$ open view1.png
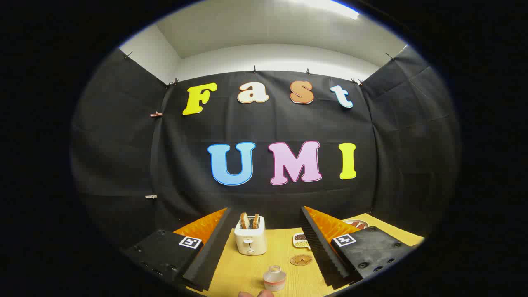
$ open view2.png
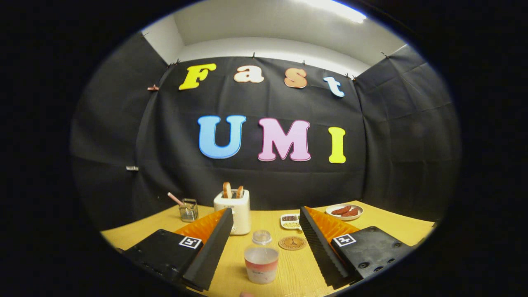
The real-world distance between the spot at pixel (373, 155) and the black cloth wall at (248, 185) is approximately 108 centimetres.
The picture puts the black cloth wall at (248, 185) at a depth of 74 centimetres.
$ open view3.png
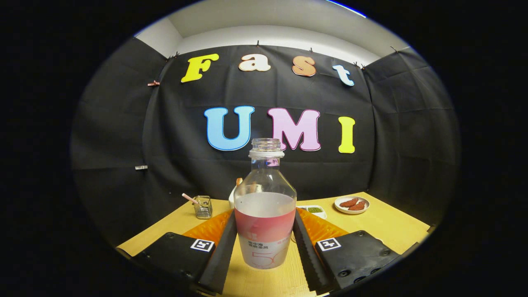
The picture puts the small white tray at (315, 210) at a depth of 55 centimetres.
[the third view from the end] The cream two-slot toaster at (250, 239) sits 39 centimetres from the camera.
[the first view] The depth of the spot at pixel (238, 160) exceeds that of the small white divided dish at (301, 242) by 32 centimetres.
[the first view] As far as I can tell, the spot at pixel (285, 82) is 95 centimetres from the camera.
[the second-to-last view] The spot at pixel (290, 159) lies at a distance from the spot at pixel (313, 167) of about 18 centimetres.
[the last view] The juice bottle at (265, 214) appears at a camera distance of 10 centimetres.
